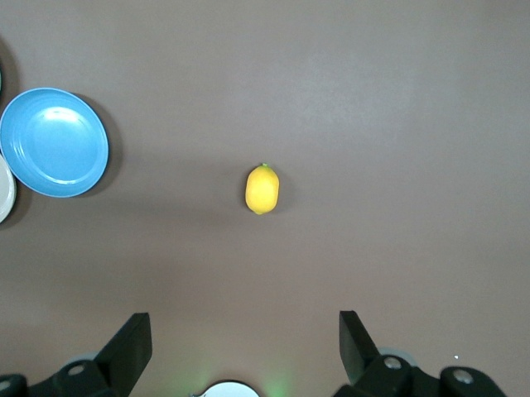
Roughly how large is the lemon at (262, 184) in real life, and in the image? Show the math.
Actual size ≈ 9.3 cm
Opposite edges: (259, 214), (265, 163)
Size in pixels = √((265 - 259)² + (214 - 163)²) = 51 px
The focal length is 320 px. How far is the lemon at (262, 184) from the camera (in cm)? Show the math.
Distance = focal length × actual size / size in pixels = 320 × 9.3 / 51 = 58.4 cm
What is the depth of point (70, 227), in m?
0.646
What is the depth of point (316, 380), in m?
0.715
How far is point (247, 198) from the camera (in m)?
0.578
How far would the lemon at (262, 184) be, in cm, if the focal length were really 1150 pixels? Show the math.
Distance = focal length × actual size / size in pixels = 1150 × 9.3 / 51 = 209.7 cm
